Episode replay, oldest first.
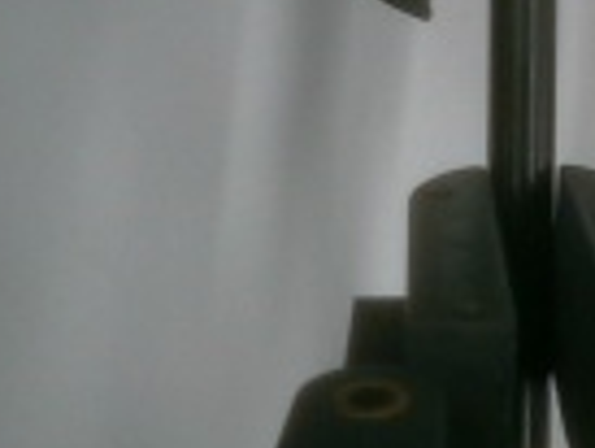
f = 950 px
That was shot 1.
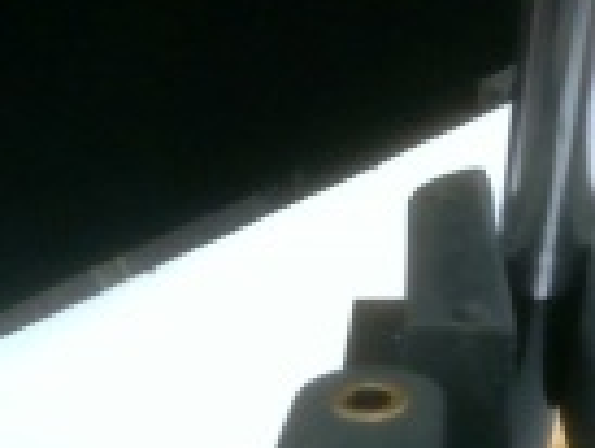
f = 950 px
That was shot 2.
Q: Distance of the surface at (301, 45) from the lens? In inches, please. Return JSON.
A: {"result_in": 42.2}
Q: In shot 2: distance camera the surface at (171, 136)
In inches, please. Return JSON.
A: {"result_in": 41.0}
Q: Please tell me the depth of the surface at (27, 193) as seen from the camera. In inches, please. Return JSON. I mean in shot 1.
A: {"result_in": 6.3}
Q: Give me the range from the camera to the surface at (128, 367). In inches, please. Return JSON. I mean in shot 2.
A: {"result_in": 16.6}
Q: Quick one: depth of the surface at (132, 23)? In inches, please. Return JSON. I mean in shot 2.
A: {"result_in": 38.3}
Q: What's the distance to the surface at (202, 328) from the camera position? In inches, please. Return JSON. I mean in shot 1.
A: {"result_in": 6.4}
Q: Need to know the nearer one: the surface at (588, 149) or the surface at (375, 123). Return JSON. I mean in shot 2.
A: {"result": "surface at (588, 149)"}
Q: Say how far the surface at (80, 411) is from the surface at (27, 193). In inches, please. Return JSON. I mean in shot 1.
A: {"result_in": 1.4}
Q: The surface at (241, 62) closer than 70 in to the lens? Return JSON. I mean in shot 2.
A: {"result": true}
